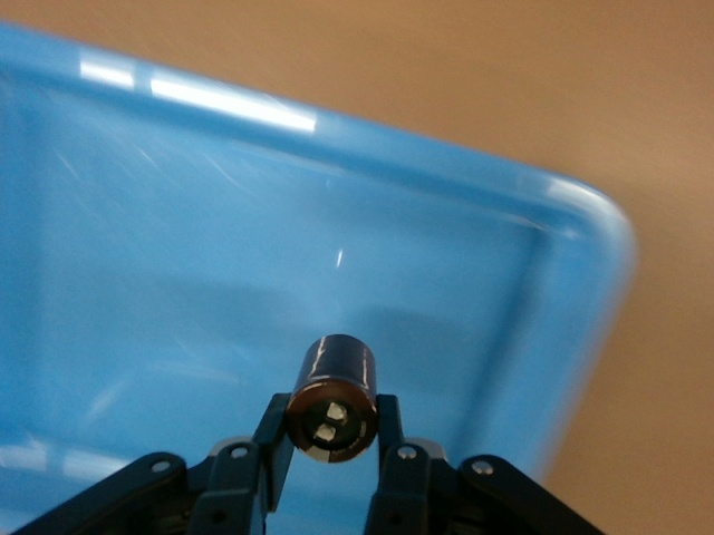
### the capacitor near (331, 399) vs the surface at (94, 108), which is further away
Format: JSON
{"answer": "surface at (94, 108)"}

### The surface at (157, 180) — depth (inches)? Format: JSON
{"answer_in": 8}

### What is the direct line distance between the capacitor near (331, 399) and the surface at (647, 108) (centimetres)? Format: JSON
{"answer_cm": 20}

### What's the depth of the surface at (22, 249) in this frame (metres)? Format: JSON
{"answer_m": 0.22}

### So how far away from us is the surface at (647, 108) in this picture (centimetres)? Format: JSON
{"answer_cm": 21}

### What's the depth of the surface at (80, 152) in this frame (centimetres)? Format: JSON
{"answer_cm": 21}

